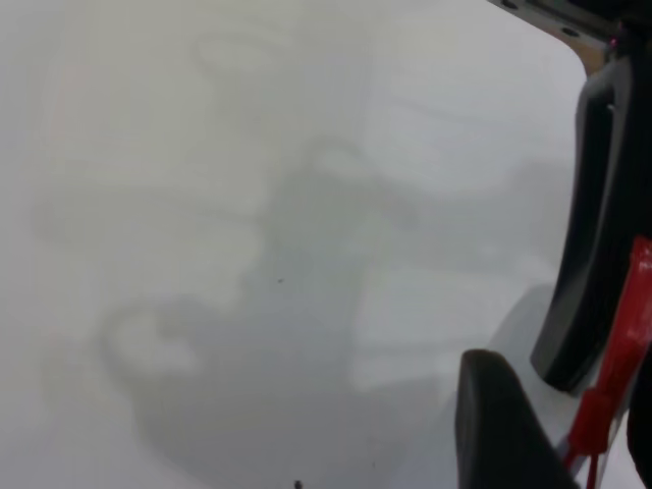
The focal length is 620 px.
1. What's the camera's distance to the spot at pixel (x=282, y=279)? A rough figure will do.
36 centimetres.
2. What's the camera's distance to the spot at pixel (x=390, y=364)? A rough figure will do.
36 centimetres.
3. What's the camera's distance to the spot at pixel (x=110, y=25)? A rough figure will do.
42 centimetres.
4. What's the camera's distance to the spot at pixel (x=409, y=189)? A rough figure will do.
45 centimetres.
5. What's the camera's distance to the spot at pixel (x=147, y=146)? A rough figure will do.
37 centimetres.
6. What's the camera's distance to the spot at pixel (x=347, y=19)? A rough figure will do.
53 centimetres.
